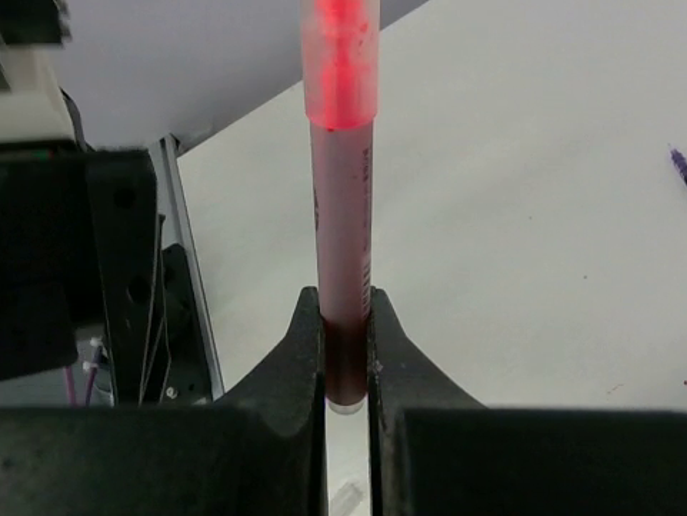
### What's the distance from my viewpoint to the spot at pixel [364, 186]?
1: 10 cm
2: 22 cm
3: 47 cm
4: 101 cm
1

### What's the distance from my viewpoint to the spot at pixel [107, 262]?
1: 19 cm
2: 38 cm
1

### What's the distance from my viewpoint to the spot at pixel [549, 250]?
1: 127 cm
2: 77 cm
3: 209 cm
4: 47 cm
4

